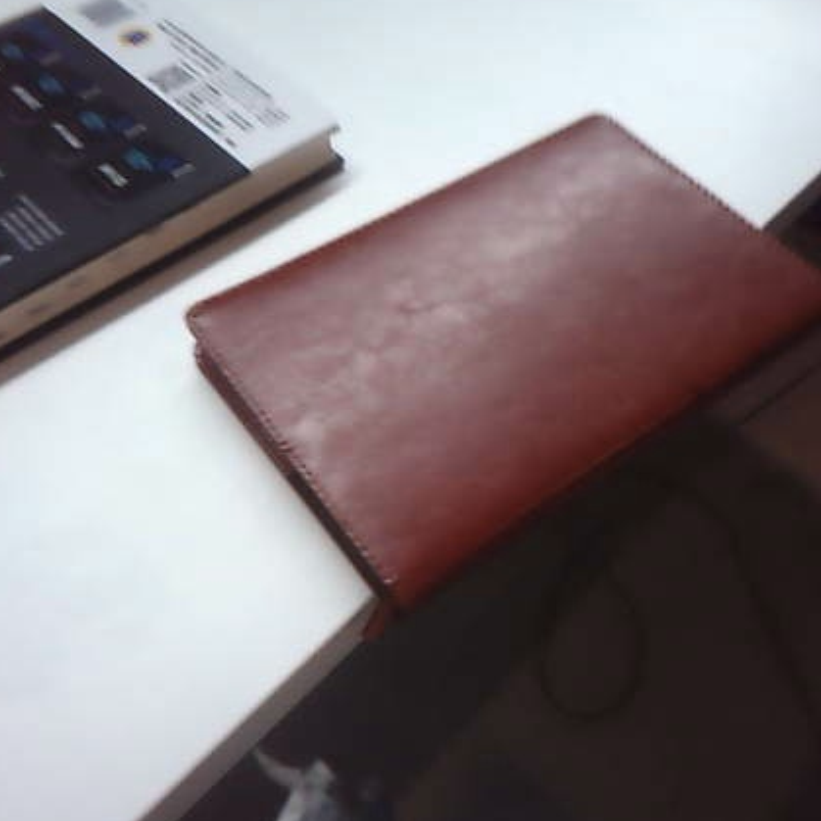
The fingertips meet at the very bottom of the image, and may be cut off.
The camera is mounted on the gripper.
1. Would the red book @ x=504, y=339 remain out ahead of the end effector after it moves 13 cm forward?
Yes
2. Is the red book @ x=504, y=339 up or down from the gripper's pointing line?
Down
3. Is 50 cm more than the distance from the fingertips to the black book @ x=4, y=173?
Yes
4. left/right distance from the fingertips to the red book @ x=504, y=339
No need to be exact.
Right 3 cm
